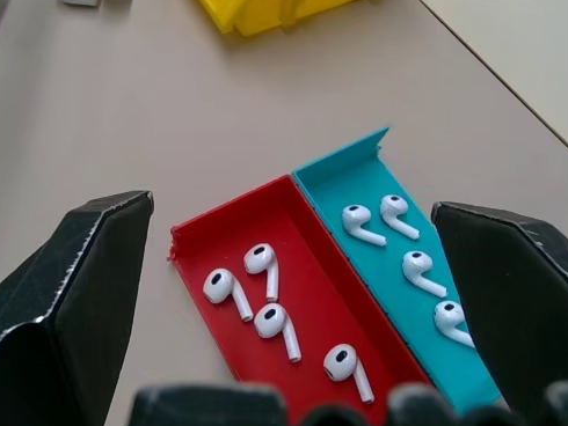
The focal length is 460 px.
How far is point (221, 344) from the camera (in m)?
0.23
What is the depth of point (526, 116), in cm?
33.2
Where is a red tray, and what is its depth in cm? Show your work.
Location: (330, 307)
Edge pixels: (226, 361), (355, 273)
Size in the image = √((355 - 226)² + (361 - 273)²) = 156 px
Physical size ≈ 7.8 cm
Depth = focal length · physical size / size in the image = 460 · 7.8 / 156 = 23.0 cm
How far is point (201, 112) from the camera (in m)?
0.30
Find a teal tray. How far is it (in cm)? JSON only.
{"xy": [351, 176], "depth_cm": 28.6}
